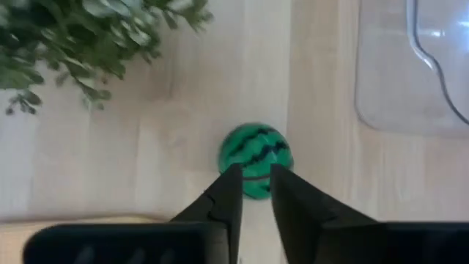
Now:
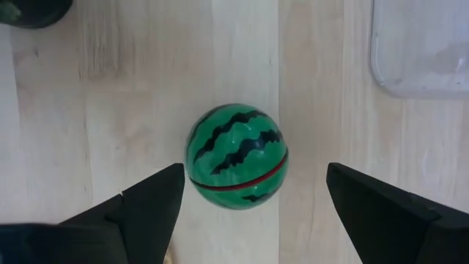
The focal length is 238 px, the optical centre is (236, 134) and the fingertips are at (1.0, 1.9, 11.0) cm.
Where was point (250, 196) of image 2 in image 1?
[266, 186]
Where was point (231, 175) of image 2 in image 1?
[253, 170]
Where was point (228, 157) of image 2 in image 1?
[253, 157]
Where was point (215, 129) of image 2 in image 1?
[244, 137]
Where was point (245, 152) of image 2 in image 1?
[264, 154]
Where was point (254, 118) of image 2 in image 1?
[271, 132]
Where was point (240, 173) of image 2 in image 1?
[260, 169]
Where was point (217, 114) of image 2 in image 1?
[245, 127]
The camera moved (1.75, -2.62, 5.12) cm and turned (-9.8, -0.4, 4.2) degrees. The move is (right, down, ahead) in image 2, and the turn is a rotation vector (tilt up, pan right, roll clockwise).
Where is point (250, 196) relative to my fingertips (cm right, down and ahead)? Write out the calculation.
Same point in image 1: (266, 186)
Lens distortion: small
Corrected for the turn = (266, 186) rotated by (9.8, 0.4, -4.2) degrees = (269, 142)
Parallax in y = 142 - 196 = -54 px
Pixels from centre = 142 - 134 = 8 px
Depth = (focal length * move down - pixels from centre * move ahead) / parallax = (238 * (-2.62) - 8 * 5.12) / (-54) = (-623.56 - 40.96) / (-54) = -664.52 / (-54) = 12.3 cm
Right of the camera = (x - centre x) * depth / focal length = (250 - 236) * 12.3 / 238 = 0.7 cm
Down from the camera = (y - centre y) * depth / focal length = (196 - 134) * 12.3 / 238 = 3.2 cm
From the fingertips = (right, down, depth) - fingertips = (0.7, 3.2, 12.3) - (1.0, 1.9, 11.0) = (-0.3, 1.3, 1.3) cm
Between the fingers? maybe
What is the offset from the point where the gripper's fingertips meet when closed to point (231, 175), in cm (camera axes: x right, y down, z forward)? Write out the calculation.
Same point in image 1: (253, 170)
Lens distortion: small
Corrected for the turn = (253, 170) rotated by (9.8, 0.4, -4.2) degrees = (256, 128)
Parallax in y = 128 - 175 = -47 px
Pixels from centre = 128 - 134 = -6 px
Depth = (focal length * move down - pixels from centre * move ahead) / parallax = (238 * (-2.62) - (-6) * 5.12) / (-47) = (-623.56 - (-30.72)) / (-47) = -592.84 / (-47) = 12.6 cm
Right of the camera = (x - centre x) * depth / focal length = (231 - 236) * 12.6 / 238 = -0.3 cm
Down from the camera = (y - centre y) * depth / focal length = (175 - 134) * 12.6 / 238 = 2.2 cm
From the fingertips = (right, down, depth) - fingertips = (-0.3, 2.2, 12.6) - (1.0, 1.9, 11.0) = (-1.3, 0.3, 1.6) cm
Between the fingers? maybe
